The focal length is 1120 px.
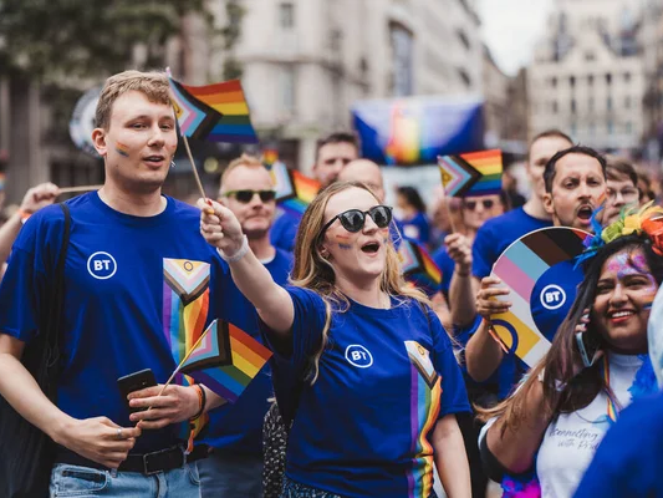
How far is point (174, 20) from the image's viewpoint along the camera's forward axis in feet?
80.4

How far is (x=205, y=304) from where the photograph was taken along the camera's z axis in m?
3.78

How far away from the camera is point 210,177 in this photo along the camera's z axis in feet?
127

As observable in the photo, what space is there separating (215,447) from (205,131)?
5.44 feet

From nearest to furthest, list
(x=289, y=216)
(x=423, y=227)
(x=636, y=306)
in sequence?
(x=636, y=306), (x=289, y=216), (x=423, y=227)

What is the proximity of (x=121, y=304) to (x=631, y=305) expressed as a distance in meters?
1.56

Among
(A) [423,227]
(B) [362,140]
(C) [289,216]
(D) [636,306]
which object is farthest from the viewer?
(B) [362,140]

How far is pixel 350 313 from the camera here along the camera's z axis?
3.54 m

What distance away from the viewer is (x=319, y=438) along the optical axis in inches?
134

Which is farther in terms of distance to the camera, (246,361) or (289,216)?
(289,216)

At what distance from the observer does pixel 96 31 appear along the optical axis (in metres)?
23.6

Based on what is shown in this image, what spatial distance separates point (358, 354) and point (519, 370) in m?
1.40

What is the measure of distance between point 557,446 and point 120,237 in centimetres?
150

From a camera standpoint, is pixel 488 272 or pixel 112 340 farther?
pixel 488 272

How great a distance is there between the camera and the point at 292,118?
5068cm

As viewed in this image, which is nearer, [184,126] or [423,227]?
[184,126]

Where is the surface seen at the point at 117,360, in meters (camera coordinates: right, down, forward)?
(-0.67, 0.35, 3.51)

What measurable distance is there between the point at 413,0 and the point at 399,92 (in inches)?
313

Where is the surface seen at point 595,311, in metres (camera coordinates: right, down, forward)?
(0.80, 0.19, 3.38)

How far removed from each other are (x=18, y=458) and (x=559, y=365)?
169 cm

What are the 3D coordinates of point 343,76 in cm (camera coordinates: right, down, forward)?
(62, -865, 5640)

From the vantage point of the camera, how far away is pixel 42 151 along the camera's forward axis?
3290 cm

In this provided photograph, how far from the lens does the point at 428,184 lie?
24698mm
